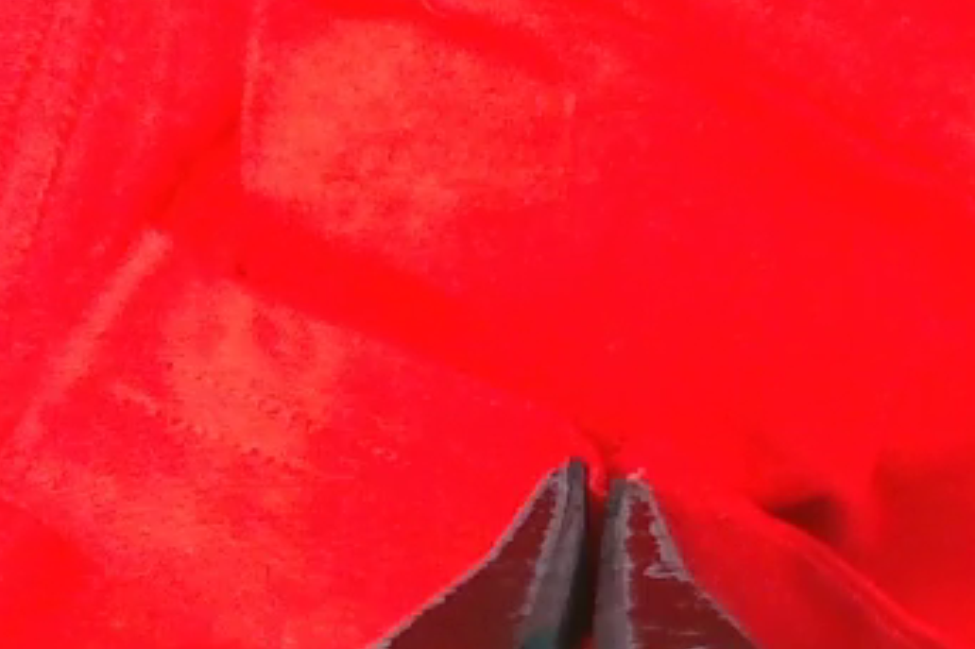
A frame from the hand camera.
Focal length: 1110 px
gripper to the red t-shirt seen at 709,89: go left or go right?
Right, judging by the image.
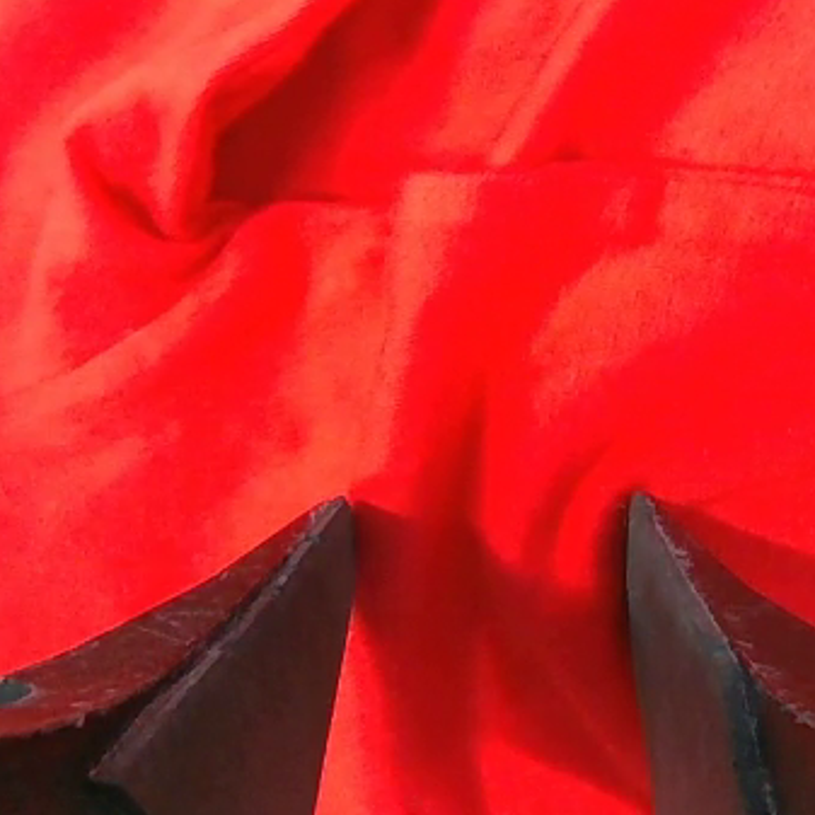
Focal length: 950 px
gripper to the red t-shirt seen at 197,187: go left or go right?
Left, judging by the image.
